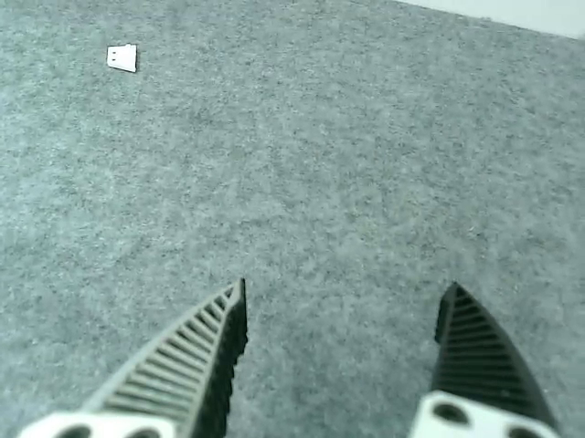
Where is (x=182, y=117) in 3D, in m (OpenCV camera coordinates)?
(-0.055, -0.053, 0.225)

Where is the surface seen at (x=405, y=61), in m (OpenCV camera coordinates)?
(0.072, -0.092, 0.249)

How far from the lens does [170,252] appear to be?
0.18 meters

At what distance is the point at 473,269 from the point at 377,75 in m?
0.12

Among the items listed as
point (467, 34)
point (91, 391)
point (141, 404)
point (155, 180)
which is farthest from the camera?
point (467, 34)

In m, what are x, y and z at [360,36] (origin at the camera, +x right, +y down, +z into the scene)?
(0.047, -0.111, 0.258)

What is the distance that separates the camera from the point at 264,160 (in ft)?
0.70

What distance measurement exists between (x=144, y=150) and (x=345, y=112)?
0.358 ft

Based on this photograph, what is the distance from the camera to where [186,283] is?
0.586 ft

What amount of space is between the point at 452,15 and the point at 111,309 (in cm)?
26.5

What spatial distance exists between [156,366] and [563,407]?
16.5 centimetres

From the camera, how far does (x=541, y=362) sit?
17.3 centimetres

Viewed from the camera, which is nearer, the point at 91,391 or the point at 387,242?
the point at 91,391

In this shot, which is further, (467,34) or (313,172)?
(467,34)

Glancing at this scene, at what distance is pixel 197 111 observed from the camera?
0.745 ft

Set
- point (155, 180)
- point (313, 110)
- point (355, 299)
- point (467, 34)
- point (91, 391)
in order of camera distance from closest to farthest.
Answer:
point (91, 391) → point (355, 299) → point (155, 180) → point (313, 110) → point (467, 34)

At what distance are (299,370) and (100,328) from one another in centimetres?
8.1

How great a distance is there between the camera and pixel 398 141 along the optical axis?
222 millimetres

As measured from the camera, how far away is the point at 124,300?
17.3 centimetres

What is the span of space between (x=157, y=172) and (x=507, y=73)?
210 millimetres

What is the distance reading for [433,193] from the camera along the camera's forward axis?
207 mm

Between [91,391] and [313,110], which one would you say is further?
[313,110]

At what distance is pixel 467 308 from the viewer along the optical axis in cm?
10.8
